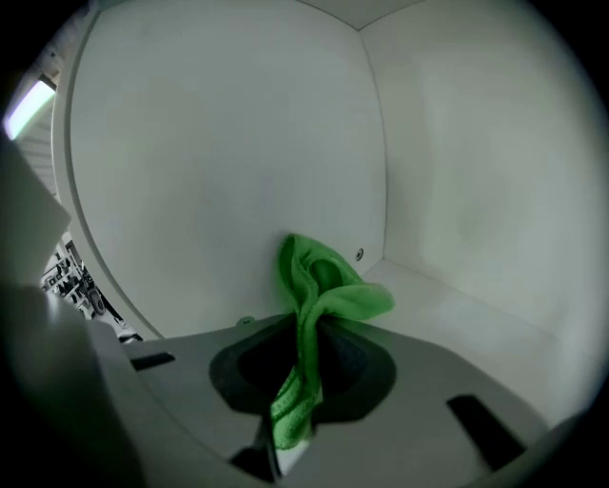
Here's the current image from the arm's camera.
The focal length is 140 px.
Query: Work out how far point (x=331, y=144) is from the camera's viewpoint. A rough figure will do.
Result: ~93 mm.
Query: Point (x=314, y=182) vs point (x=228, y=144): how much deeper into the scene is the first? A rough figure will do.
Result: ~37 mm.
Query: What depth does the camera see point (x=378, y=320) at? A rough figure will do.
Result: ~116 mm.
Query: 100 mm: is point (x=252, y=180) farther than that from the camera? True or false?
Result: False.
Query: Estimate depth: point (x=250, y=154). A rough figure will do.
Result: ~66 mm.
